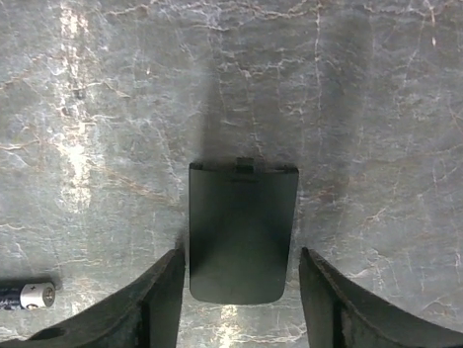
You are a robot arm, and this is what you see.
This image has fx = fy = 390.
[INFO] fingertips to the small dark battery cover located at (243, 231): 0.014 m
